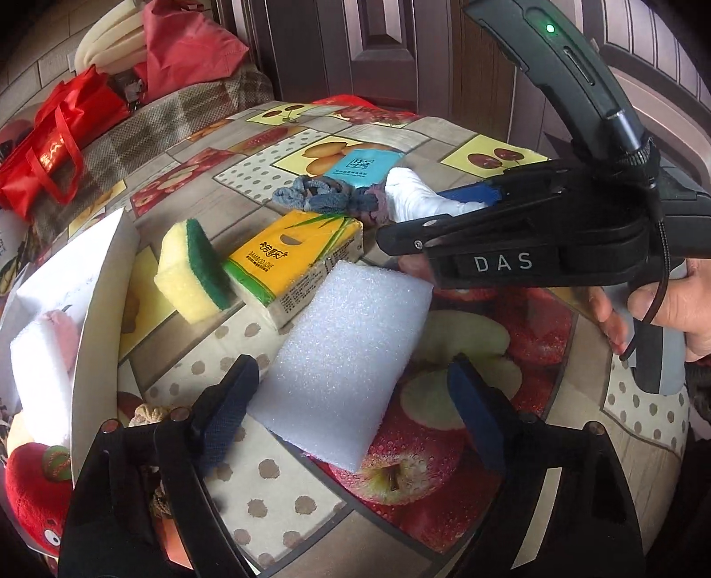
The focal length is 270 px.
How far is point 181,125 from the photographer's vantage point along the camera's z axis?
479mm

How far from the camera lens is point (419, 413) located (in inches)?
4.19

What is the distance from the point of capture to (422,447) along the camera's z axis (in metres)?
0.097

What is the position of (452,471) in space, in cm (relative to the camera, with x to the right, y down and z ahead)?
(4.1, 7.4, 8.9)

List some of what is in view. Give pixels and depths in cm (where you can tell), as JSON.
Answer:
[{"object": "white-pink towel", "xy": [42, 351]}, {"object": "white tray", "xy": [99, 285]}, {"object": "white foam block", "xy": [346, 360], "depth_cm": 10.3}, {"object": "yellow-green sponge", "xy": [195, 270], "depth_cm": 12.4}, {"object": "yellow tissue pack", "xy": [293, 262], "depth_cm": 13.1}, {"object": "red plush", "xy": [30, 489]}]

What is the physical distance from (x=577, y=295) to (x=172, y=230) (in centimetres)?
26.7

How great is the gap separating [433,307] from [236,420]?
10.8 cm

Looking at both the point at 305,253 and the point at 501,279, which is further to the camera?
the point at 305,253

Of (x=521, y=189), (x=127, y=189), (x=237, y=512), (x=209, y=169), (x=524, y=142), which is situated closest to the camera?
(x=237, y=512)

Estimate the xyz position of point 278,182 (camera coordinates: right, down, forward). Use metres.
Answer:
(-0.073, -0.107, 0.250)

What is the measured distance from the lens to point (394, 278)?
0.126m

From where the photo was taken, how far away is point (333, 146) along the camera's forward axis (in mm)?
292

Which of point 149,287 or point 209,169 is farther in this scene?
point 209,169

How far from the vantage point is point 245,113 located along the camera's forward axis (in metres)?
0.474

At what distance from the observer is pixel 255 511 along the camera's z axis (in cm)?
8.1

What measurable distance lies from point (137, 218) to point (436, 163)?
1.154ft

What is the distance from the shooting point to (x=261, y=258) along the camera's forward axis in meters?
0.140

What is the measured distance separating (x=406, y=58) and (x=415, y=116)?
0.352 meters
